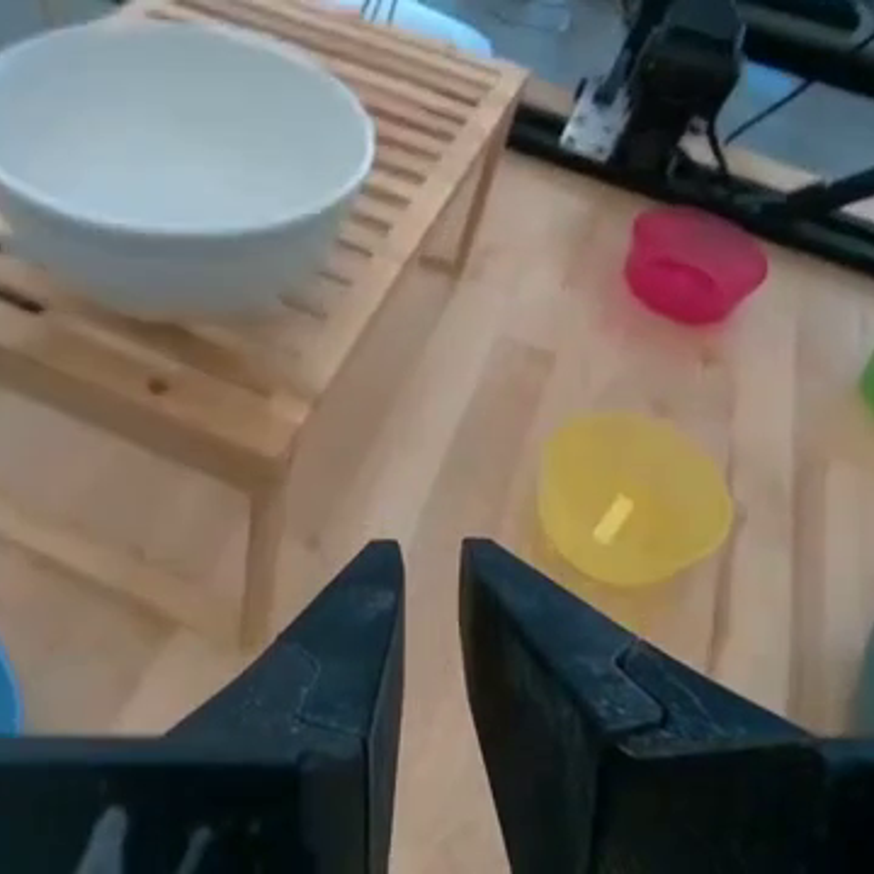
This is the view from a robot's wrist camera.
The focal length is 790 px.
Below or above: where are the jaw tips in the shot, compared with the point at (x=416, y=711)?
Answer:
above
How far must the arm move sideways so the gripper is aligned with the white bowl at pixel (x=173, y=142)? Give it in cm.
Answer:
left by 9.7cm
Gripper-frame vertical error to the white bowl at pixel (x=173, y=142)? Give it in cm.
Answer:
up by 6.3cm
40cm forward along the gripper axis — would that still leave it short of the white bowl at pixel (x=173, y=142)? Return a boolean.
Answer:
false
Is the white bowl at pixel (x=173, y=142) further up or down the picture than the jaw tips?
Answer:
up
